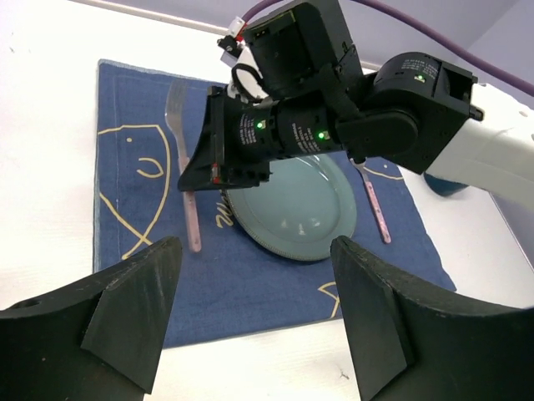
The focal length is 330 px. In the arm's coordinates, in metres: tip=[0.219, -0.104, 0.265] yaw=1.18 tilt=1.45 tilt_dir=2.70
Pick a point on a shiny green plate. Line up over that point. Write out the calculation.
Shiny green plate: at (294, 215)
Spot straight below the gripper: (176, 336)
Gap right in the picture ~ 0.145 m
Gap up in the picture ~ 0.179 m
Picture right, in the arm's axes = (cos(yaw), sin(yaw)) = (cos(1.18), sin(1.18)) = (0.381, 0.925)
Picture up, in the arm's axes = (-sin(yaw), cos(yaw)) = (-0.925, 0.381)
Move = gap right * picture right + gap up * picture up = 0.145 * (0.381, 0.925) + 0.179 * (-0.925, 0.381) = (-0.110, 0.202) m
New position = tip + move = (0.219, -0.104) + (-0.110, 0.202) = (0.109, 0.098) m
Length of the move = sqrt((-0.110)**2 + 0.202**2) = 0.230 m
Already lined up (within 0.02 m)? 0.230 >= 0.02, so no
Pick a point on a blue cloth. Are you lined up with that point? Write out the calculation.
Blue cloth: at (238, 288)
Spot straight below the gripper: (176, 336)
Gap right in the picture ~ 0.066 m
Gap up in the picture ~ 0.061 m
Picture right, in the arm's axes = (cos(yaw), sin(yaw)) = (cos(1.18), sin(1.18)) = (0.381, 0.925)
Picture up, in the arm's axes = (-sin(yaw), cos(yaw)) = (-0.925, 0.381)
Move = gap right * picture right + gap up * picture up = 0.066 * (0.381, 0.925) + 0.061 * (-0.925, 0.381) = (-0.031, 0.084) m
New position = tip + move = (0.219, -0.104) + (-0.031, 0.084) = (0.188, -0.020) m
Length of the move = sqrt((-0.031)**2 + 0.084**2) = 0.090 m
Lined up (within 0.02 m)? 0.090 >= 0.02, so no
